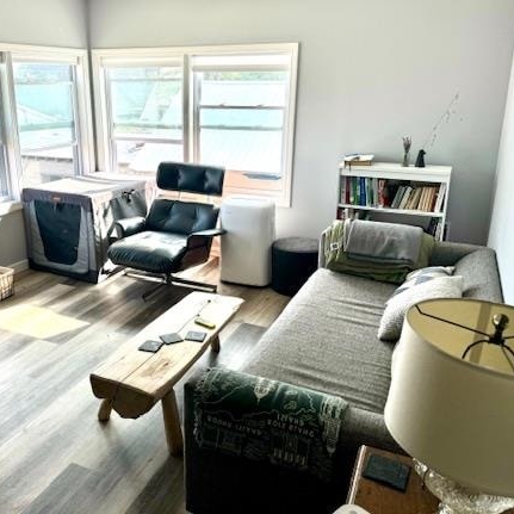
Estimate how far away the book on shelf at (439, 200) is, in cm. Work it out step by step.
Edges: (441, 183), (436, 213)
Actual size ≈ 22.2 cm
Size in the image = √((441 - 436)² + (213 - 183)²) = 30 px
Focal length ≈ 500 px
Distance = focal length · actual size / size in the image = 500 · 22.2 / 30 = 370.0 cm
